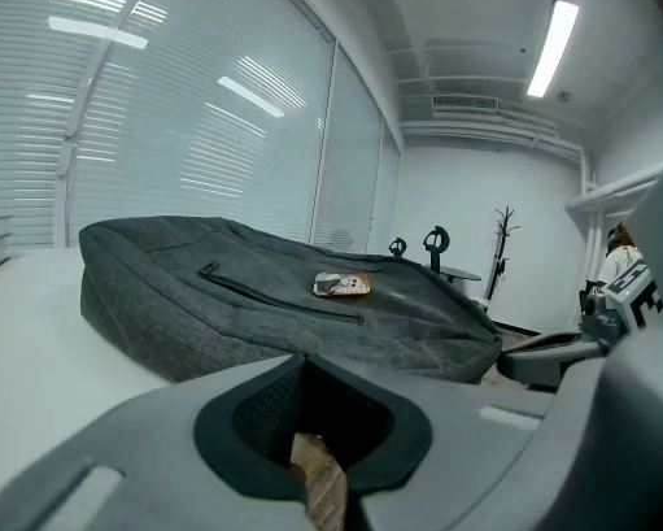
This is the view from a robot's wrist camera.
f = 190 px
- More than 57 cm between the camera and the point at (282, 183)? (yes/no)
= Yes.
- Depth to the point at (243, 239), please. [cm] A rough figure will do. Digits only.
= 33
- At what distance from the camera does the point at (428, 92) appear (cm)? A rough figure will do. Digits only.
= 217
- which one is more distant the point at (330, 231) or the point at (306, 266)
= point at (330, 231)
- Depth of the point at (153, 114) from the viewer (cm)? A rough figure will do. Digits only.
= 33
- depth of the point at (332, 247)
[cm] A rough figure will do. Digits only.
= 144
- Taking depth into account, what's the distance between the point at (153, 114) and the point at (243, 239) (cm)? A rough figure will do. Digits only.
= 52
